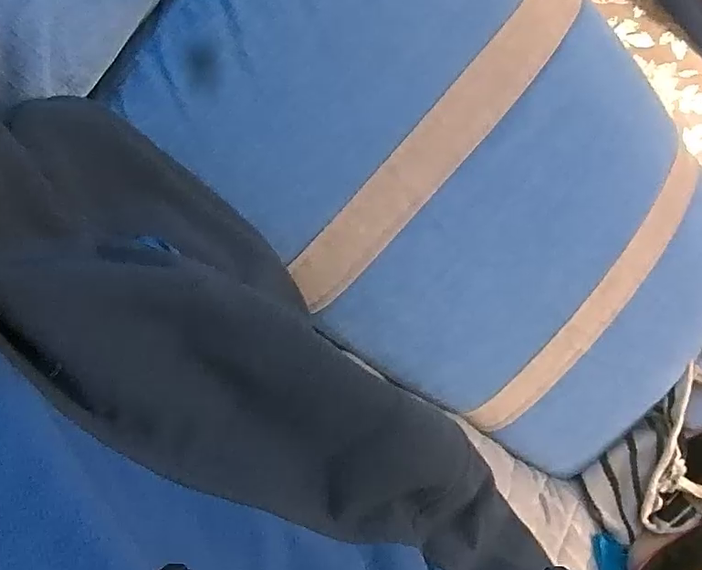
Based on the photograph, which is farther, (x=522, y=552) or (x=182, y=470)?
(x=522, y=552)

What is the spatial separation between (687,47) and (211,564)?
632mm

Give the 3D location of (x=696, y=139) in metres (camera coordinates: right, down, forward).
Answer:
(0.372, -0.175, 0.664)

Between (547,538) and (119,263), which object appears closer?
(119,263)

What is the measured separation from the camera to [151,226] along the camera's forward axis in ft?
1.072

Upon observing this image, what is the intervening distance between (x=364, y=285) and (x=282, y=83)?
0.153 metres

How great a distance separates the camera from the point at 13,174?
10.67 inches

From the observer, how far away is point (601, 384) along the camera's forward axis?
0.599 m

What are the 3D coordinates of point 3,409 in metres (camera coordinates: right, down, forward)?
(-0.127, 0.040, 0.221)

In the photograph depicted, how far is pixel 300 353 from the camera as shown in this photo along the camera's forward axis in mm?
318

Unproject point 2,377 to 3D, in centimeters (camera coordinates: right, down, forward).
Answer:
(-13.0, 2.9, 22.7)

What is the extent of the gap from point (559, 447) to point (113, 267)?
19.54 inches

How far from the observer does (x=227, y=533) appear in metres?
0.281

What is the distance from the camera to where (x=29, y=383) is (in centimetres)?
23.7

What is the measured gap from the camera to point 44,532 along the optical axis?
0.669ft

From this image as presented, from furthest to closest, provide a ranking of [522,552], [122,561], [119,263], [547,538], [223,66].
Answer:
1. [547,538]
2. [522,552]
3. [223,66]
4. [119,263]
5. [122,561]

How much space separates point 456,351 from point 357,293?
10.3 centimetres

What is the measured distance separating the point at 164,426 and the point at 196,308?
0.054 m

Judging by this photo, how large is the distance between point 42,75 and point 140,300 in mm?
156

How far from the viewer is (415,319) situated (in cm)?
49.9

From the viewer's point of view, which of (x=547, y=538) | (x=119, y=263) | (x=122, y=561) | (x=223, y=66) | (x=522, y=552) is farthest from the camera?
(x=547, y=538)

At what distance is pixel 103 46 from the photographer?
35.1cm

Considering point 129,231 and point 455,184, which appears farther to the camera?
point 455,184
